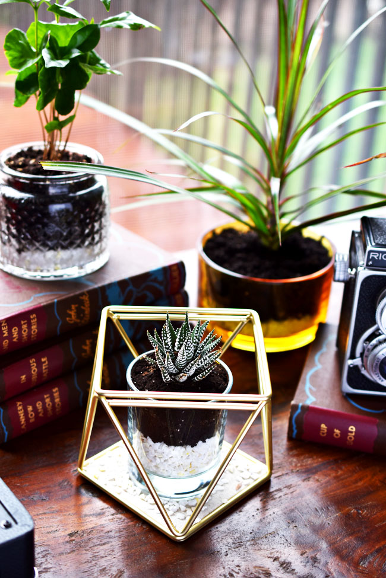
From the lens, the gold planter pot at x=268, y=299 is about 79.4 cm away.
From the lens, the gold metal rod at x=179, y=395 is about 59.9 cm away.
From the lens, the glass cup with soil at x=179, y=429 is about 62.9 cm away.
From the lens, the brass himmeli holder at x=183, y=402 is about 60.2 cm away.
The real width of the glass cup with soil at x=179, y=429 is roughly 6.7 cm.
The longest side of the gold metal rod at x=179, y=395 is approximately 11.3 cm.
